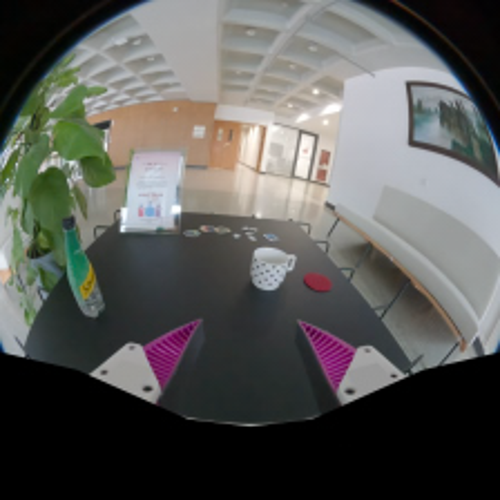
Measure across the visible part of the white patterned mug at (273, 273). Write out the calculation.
True size ≈ 10.9 cm
Edge pixels: (273, 248), (273, 289)
Size in pixels = 289 - 248 = 41 px
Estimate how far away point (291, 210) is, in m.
2.96
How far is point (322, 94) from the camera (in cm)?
398.1
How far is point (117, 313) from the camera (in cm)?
31.7
